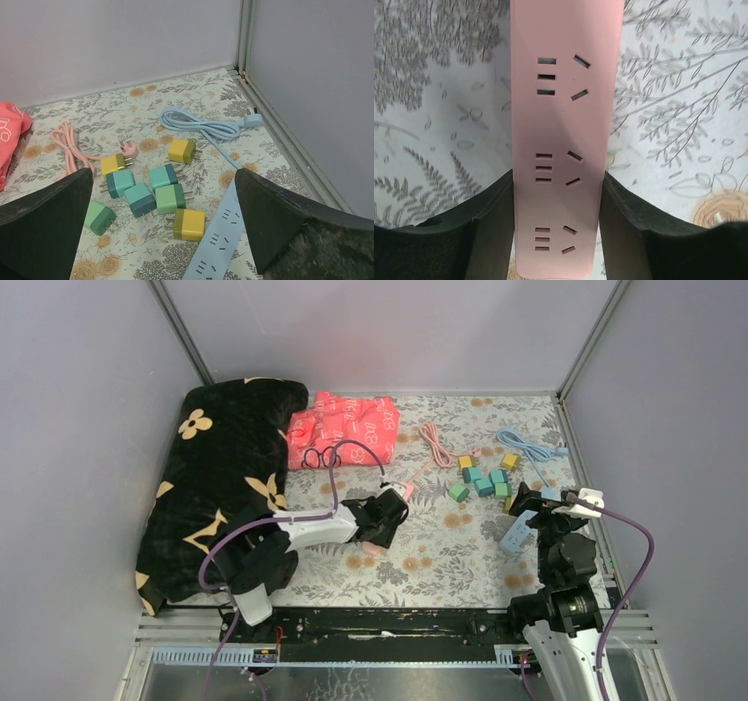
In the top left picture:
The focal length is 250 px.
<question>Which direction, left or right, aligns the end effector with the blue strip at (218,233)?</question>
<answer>Right.</answer>
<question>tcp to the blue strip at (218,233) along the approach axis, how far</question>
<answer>1.8in.</answer>
